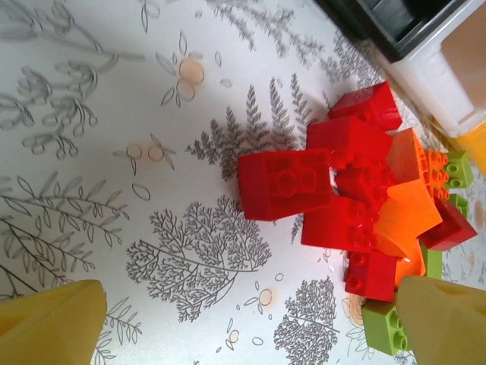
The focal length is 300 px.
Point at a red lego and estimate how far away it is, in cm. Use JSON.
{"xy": [284, 184], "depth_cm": 14.5}
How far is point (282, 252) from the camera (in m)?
0.170
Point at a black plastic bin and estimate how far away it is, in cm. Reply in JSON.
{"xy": [397, 24], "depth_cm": 19.2}
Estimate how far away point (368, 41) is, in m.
0.240
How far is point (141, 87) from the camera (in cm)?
12.4
